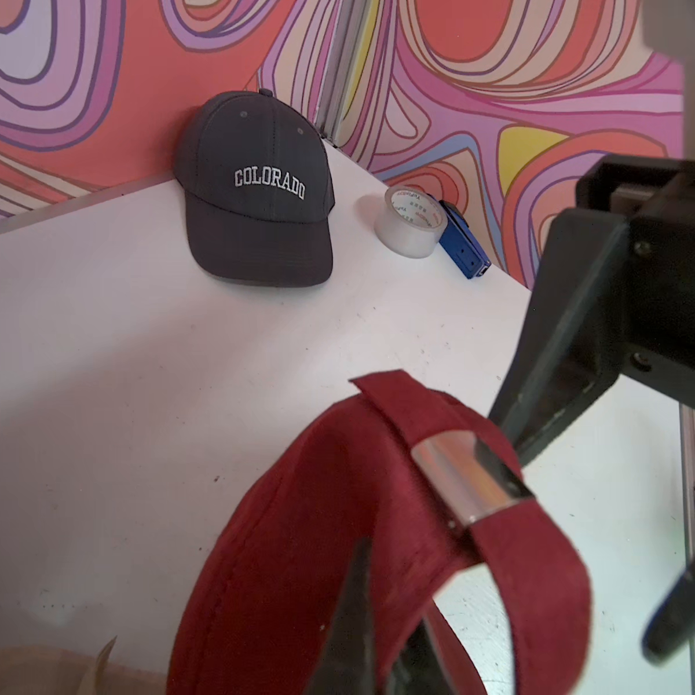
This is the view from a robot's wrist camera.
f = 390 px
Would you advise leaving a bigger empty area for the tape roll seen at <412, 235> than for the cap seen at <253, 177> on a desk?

no

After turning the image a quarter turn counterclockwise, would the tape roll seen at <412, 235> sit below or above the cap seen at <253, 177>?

above

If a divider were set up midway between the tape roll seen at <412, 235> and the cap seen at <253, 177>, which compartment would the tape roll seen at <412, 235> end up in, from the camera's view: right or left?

right

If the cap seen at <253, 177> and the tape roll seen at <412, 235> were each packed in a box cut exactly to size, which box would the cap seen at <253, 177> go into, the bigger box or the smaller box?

the bigger box

